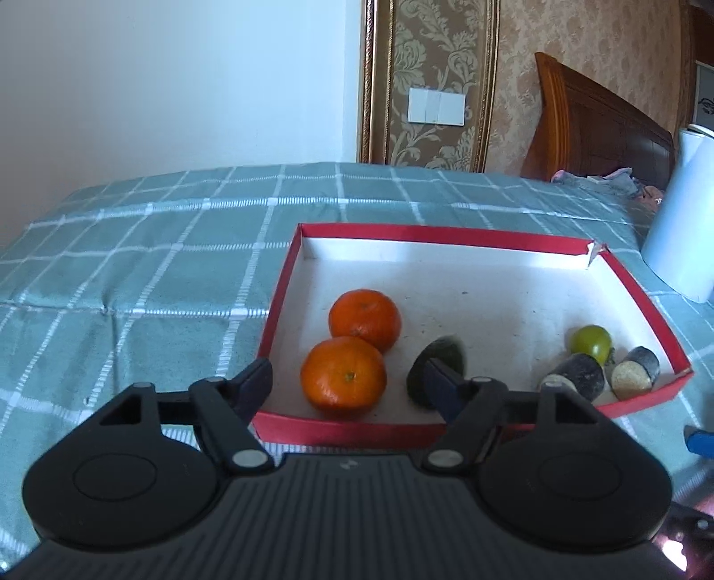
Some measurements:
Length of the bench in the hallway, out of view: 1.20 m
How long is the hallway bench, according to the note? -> The hallway bench is 1.20 m long.
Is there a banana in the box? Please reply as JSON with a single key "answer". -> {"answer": "no"}
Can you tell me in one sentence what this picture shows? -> A black gripper is in front of a shallow box holding some fruit and a few dark pieces, on a surface covered with a checked cloth, with a patterned wall and a wooden headboard behind.
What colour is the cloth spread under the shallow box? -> The cloth is a muted teal with white lines.
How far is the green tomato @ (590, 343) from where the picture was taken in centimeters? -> 18.3 cm
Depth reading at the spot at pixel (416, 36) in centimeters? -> 62.0 cm
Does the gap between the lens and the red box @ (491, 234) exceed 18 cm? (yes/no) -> Yes
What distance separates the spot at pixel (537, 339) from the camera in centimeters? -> 22.2 cm
